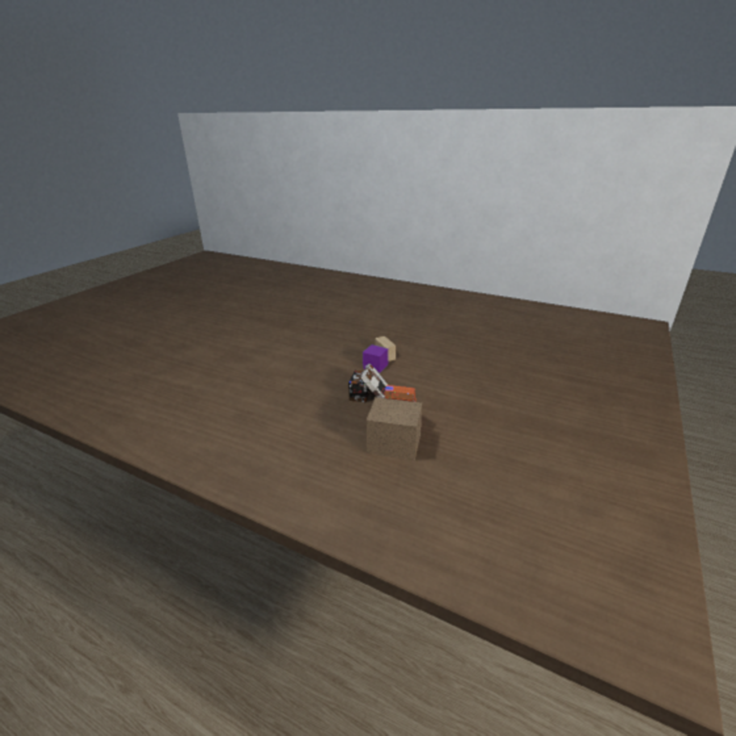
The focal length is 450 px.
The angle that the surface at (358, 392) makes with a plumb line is 0°.
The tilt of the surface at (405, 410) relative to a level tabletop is 0°.
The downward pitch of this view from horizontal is 30°.
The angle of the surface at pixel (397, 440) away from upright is 0°.
